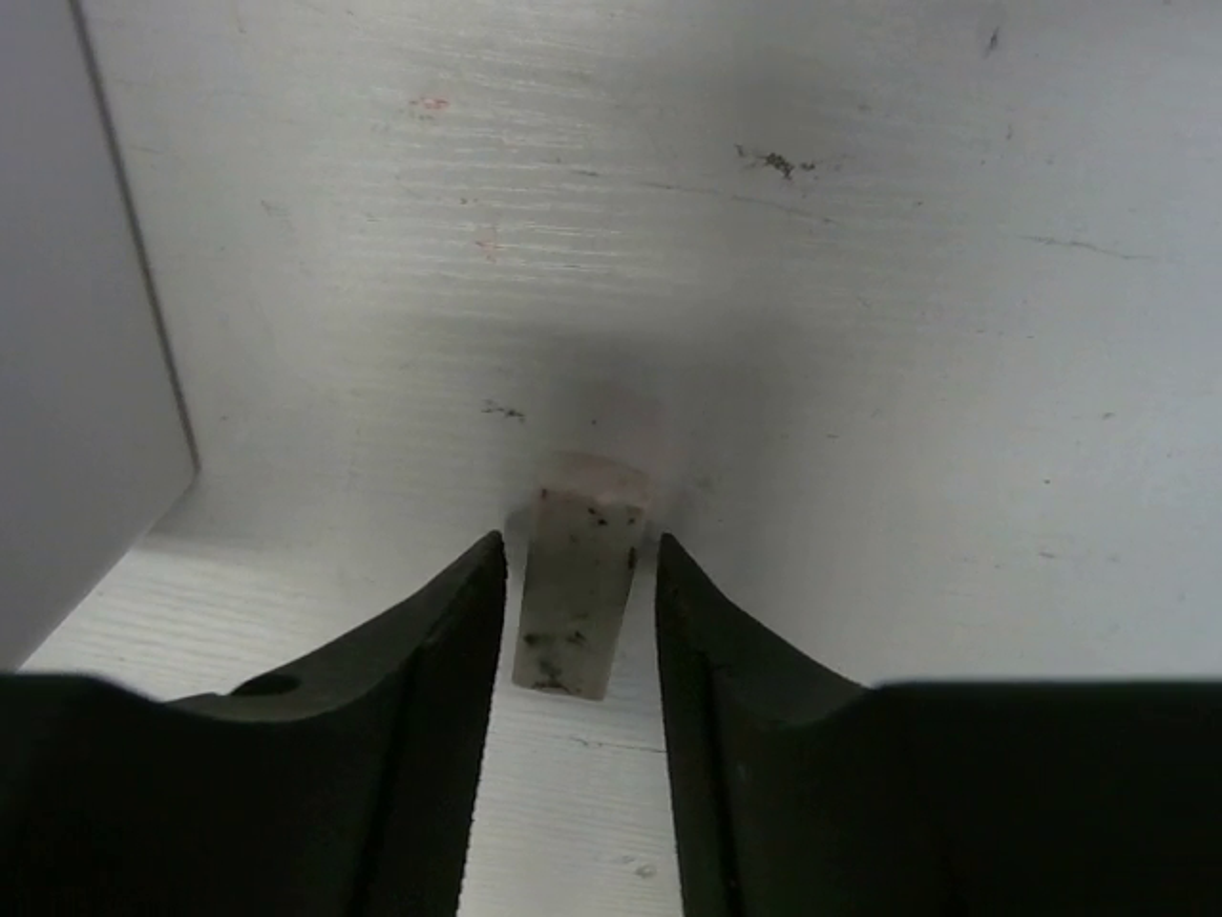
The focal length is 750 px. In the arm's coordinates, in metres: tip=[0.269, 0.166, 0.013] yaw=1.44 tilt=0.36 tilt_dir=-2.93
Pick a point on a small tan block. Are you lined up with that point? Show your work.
Small tan block: at (579, 593)
Going straight down, the gripper lands at: (579, 553)
Error right in the image ≈ 0.001 m
Error up in the image ≈ -0.003 m
Image right, in the arm's axes = (cos(yaw), sin(yaw)) = (cos(1.44), sin(1.44)) = (0.130, 0.991)
Image up, in the arm's axes = (-sin(yaw), cos(yaw)) = (-0.991, 0.130)
Move = error right × image right + error up × image up = 0.001 × (0.130, 0.991) + (-0.003) × (-0.991, 0.130) = (0.003, 0.001) m
New position = tip + move = (0.269, 0.166) + (0.003, 0.001) = (0.272, 0.167) m
Length of the move = √(0.003² + 0.001²) = 0.003 m
Lined up (within 0.02 m)? 0.003 < 0.02, so yes
